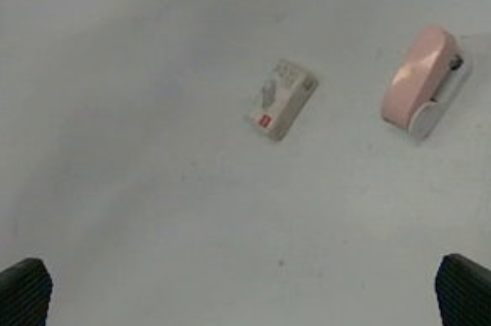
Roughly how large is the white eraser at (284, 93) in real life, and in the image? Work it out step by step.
Actual size ≈ 5.3 cm
Edges: (261, 130), (301, 68)
Apparent size = √((301 − 261)² + (130 − 68)²) = 74 px
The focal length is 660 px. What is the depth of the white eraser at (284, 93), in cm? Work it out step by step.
Distance from the camera = focal length × actual size ÷ apparent size = 660 × 5.3 ÷ 74 = 47.3 cm
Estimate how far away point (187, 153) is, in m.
0.543
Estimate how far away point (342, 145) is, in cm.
45.7
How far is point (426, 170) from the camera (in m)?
0.415
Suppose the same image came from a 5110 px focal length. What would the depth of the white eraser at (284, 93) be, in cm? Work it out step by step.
Distance from the camera = focal length × actual size ÷ apparent size = 5110 × 5.3 ÷ 74 = 366.0 cm
